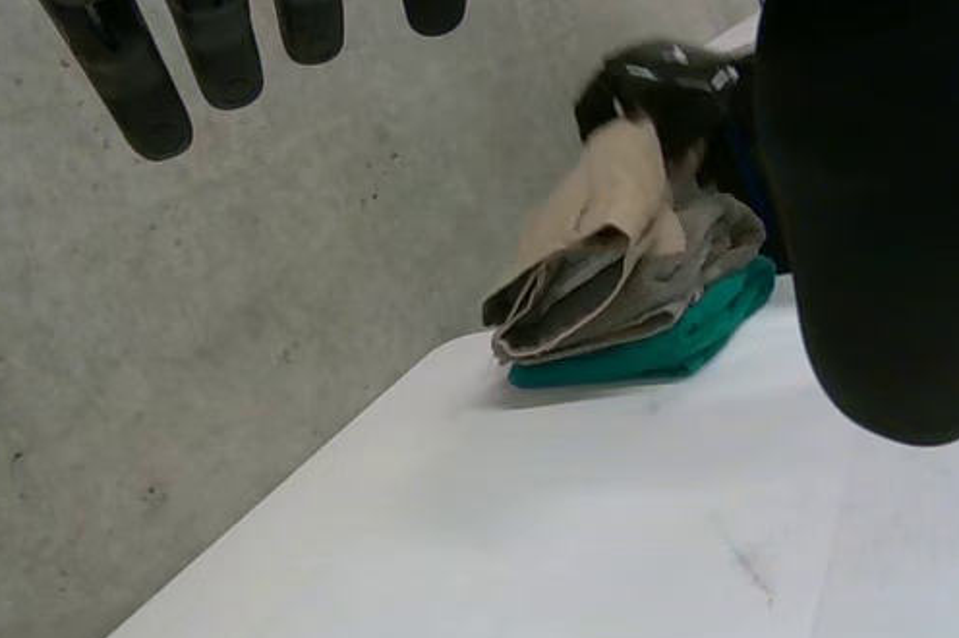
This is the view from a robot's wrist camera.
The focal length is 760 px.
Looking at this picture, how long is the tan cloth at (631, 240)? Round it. I'd say 24 cm.
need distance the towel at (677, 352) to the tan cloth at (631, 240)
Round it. My estimate is 10 cm.
